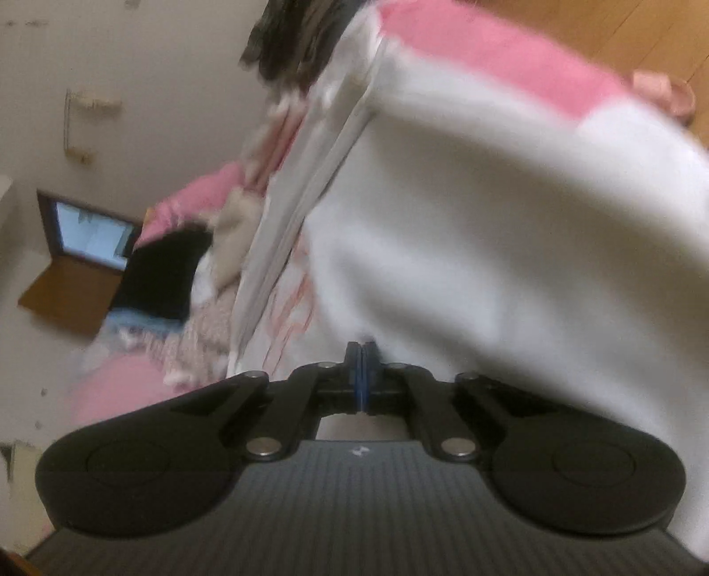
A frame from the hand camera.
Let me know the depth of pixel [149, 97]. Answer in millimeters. 1239 mm.
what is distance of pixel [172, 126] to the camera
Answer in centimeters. 140.0 cm.
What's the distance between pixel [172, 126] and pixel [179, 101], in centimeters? 14.7 cm.
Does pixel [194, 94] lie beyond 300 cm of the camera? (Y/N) N.
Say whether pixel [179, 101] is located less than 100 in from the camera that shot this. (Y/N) Y.
